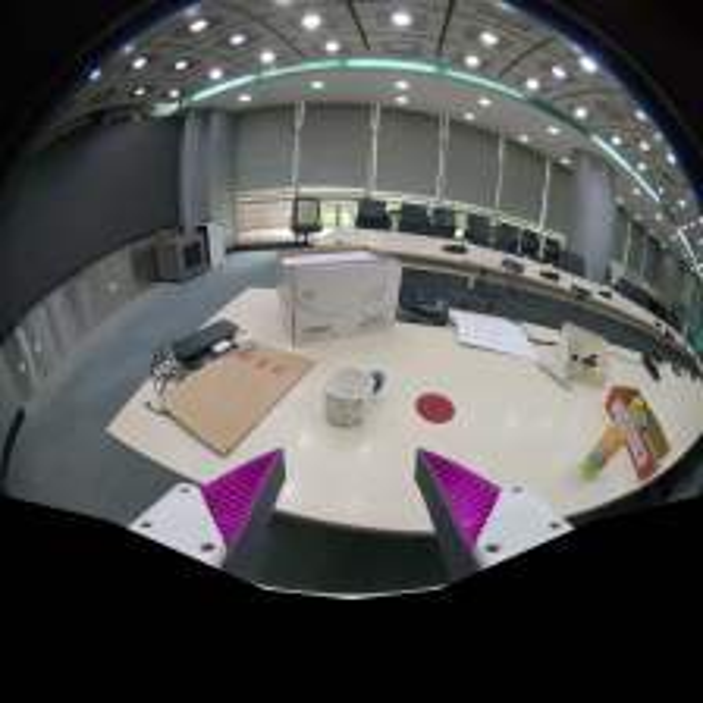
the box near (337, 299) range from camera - 0.7 m
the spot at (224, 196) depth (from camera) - 4.0 m
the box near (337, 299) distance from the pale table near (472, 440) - 0.5 m
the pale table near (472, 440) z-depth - 0.5 m
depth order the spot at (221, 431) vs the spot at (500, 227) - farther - the spot at (500, 227)
